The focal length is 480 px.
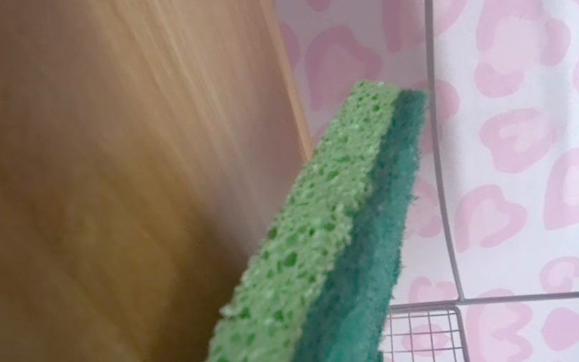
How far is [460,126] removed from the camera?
0.411 m

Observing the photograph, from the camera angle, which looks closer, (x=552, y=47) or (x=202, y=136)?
(x=202, y=136)

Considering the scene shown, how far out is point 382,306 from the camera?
9.7 cm

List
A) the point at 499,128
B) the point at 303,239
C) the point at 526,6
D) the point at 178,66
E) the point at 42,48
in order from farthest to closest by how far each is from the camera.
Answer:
the point at 499,128 → the point at 526,6 → the point at 178,66 → the point at 303,239 → the point at 42,48

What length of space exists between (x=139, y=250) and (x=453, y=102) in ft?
1.195

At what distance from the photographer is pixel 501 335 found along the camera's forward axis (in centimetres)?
47.6

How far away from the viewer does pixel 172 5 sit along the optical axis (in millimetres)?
121

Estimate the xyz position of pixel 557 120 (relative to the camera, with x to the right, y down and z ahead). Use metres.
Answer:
(0.215, -0.043, 0.399)

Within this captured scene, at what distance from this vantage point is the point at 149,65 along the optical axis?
10.4 cm

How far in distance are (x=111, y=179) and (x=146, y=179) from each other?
11 millimetres

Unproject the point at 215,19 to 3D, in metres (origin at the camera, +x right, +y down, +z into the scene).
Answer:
(-0.022, -0.043, 0.146)

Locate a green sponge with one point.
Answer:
(331, 335)

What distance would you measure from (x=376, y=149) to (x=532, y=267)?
0.401 meters

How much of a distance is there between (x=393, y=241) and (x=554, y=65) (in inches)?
13.77

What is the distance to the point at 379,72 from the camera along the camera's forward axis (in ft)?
1.344

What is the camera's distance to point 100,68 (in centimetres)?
8.6

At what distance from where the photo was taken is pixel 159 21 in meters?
0.112
